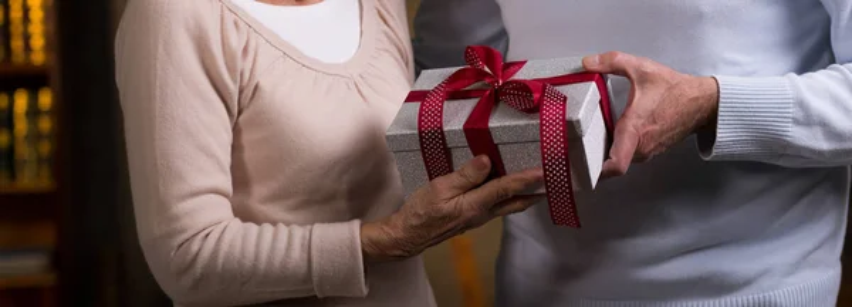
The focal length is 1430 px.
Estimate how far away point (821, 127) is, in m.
1.390
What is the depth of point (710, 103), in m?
1.370
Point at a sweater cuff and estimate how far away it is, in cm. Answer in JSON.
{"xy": [750, 120], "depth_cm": 137.6}
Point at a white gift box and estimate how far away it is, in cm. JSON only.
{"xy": [509, 128], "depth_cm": 122.6}
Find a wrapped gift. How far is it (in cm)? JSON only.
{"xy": [509, 124], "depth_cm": 122.4}
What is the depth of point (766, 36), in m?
1.442
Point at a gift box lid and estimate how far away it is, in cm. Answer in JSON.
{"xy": [501, 114], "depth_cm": 124.6}
